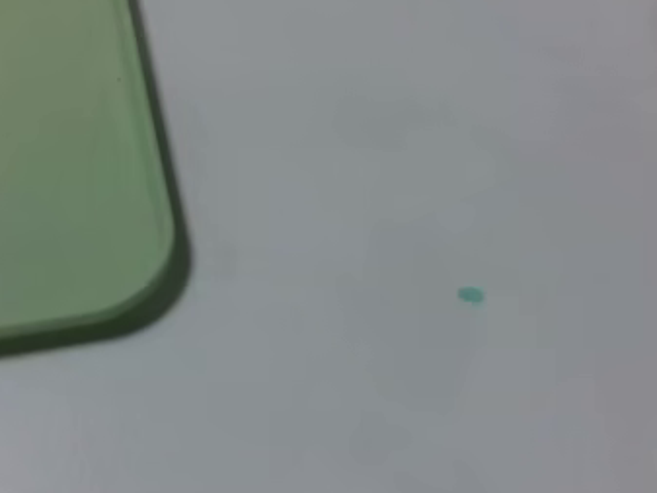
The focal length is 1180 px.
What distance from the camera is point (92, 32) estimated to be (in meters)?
0.463

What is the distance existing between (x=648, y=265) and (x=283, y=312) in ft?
0.434

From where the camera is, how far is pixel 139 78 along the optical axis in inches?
17.76

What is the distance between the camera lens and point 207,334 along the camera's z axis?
39.8 centimetres

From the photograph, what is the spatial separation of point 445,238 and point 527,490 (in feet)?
0.315

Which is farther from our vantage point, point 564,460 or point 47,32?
point 47,32

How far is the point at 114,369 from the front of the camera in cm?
38.8

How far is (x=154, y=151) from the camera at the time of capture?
43.2 cm

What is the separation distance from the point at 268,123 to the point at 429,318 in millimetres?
100

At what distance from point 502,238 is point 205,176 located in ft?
0.361

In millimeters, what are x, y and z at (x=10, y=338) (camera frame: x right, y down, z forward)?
(-105, 30, 388)

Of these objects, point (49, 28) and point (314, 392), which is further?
point (49, 28)

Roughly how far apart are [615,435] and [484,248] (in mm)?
80

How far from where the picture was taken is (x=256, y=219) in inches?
16.73

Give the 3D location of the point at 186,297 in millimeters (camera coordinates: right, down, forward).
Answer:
(-49, 17, 405)

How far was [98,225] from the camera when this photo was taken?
41.6 centimetres

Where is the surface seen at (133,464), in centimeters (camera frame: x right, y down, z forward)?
(-6.2, 6.9, 37.1)

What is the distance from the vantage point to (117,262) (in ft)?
1.340

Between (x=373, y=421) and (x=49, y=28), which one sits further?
(x=49, y=28)

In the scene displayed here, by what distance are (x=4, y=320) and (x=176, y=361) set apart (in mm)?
59

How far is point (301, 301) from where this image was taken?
40.8 centimetres
